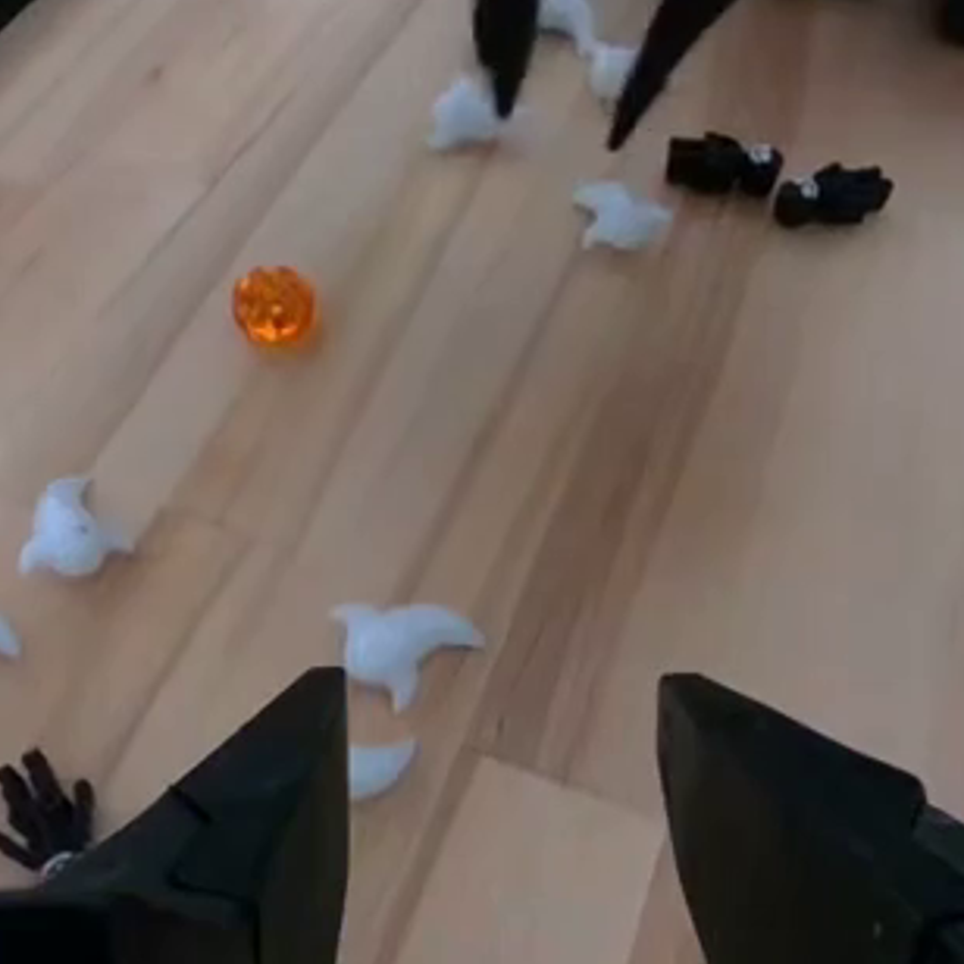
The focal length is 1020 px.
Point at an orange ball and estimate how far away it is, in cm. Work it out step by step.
Position in the image: (270, 292)
Edges: (233, 306), (314, 306)
Size in pixels = 314 - 233 = 81 px
Physical size: about 2.2 cm
Depth = focal length * physical size / size in pixels = 1020 * 2.2 / 81 = 27.7 cm
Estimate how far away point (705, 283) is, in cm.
29.3
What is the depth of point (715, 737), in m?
0.092
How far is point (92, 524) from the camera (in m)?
0.242
